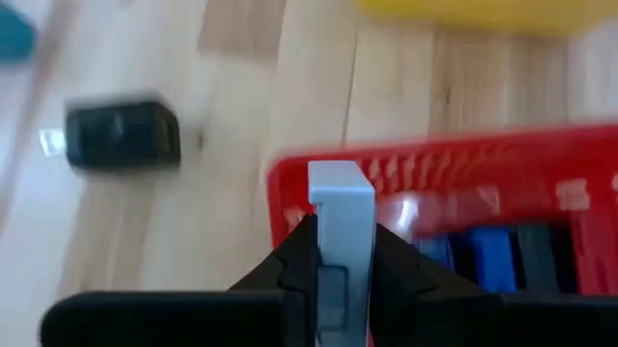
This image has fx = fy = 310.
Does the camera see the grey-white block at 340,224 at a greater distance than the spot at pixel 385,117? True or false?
False
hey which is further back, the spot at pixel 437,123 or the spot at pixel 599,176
spot at pixel 437,123
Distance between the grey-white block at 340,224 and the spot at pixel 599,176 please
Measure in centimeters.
12.5
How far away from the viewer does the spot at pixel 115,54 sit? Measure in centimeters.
17.5
